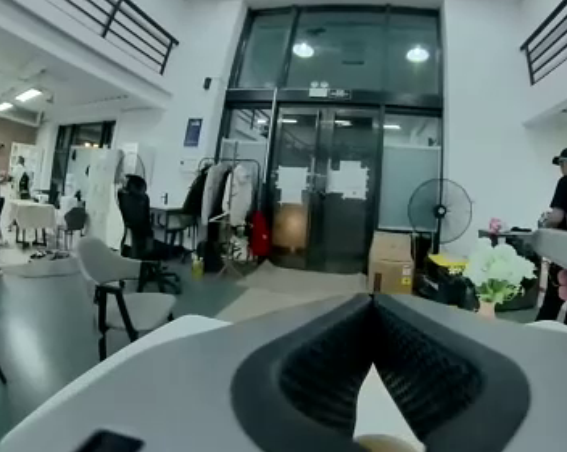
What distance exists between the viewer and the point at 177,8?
3.919 meters

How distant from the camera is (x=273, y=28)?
3927 mm

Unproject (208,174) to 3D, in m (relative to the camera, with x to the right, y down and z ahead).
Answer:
(-1.097, -0.707, 3.616)

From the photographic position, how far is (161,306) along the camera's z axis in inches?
60.38

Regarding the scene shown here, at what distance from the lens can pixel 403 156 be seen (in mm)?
3319

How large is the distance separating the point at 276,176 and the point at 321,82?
68.66 inches

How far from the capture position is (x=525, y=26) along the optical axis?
5.860 ft

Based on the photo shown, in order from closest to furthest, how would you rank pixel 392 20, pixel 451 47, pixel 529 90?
pixel 529 90 → pixel 451 47 → pixel 392 20

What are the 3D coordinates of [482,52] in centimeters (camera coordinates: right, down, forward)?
(296.9, -271.9, 232.3)

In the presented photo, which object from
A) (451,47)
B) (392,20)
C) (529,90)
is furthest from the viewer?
(392,20)

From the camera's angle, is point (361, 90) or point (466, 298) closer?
point (466, 298)

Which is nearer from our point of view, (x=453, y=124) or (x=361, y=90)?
(x=453, y=124)

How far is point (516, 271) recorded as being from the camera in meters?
0.412

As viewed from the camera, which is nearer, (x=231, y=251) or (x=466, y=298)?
(x=466, y=298)

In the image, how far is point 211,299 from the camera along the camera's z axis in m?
2.800

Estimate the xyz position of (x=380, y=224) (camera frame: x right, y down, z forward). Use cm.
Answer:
(145.6, 1.0, 354.8)

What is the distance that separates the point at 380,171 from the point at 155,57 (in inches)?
182.04

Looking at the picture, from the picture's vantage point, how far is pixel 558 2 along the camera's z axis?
3.114 feet

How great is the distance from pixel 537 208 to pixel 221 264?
4.729 meters

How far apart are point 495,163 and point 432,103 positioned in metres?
1.388

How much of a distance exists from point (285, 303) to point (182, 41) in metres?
5.039

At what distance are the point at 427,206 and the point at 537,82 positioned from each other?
2.532 m

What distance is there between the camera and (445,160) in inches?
114.30
